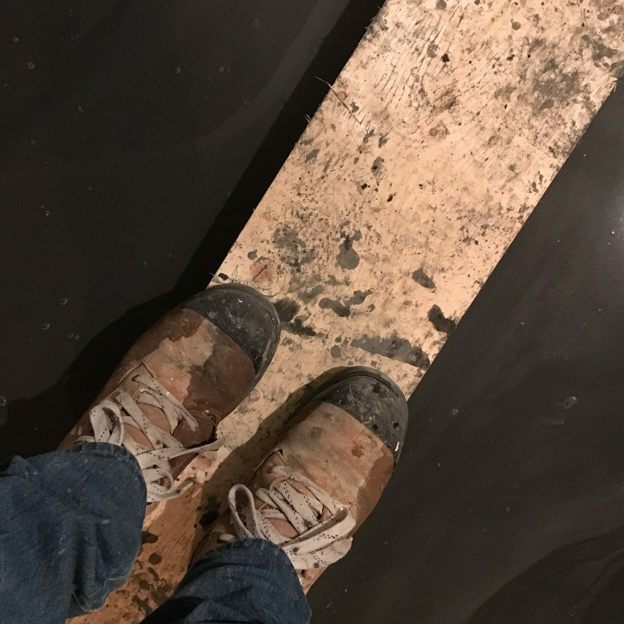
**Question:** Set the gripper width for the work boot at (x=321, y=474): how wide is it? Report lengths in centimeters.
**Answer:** approximately 10.1 cm

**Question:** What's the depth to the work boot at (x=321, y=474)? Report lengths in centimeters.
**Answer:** approximately 51.4 cm

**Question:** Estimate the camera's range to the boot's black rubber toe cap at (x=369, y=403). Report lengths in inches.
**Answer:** approximately 20.7 in

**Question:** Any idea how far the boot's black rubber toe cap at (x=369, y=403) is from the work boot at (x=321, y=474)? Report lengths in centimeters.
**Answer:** approximately 7.6 cm

